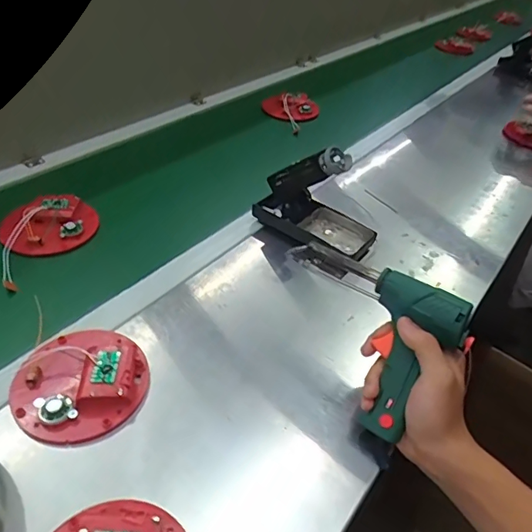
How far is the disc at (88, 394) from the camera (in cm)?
43.9
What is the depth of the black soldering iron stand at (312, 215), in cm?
62.9
